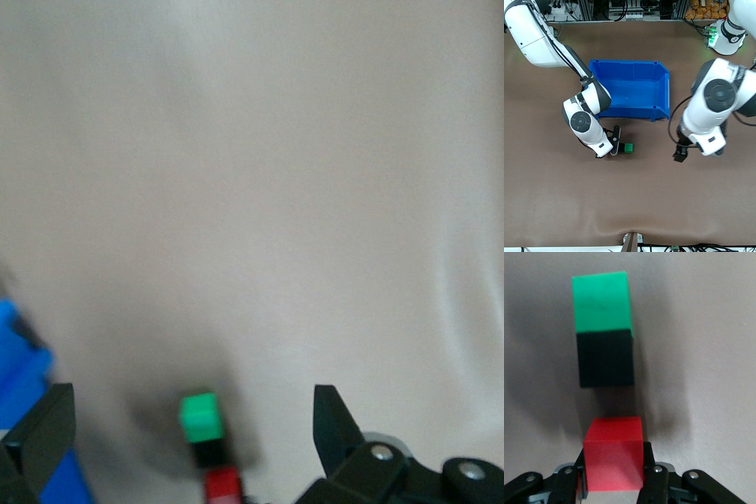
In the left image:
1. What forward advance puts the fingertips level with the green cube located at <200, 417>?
About 0.236 m.
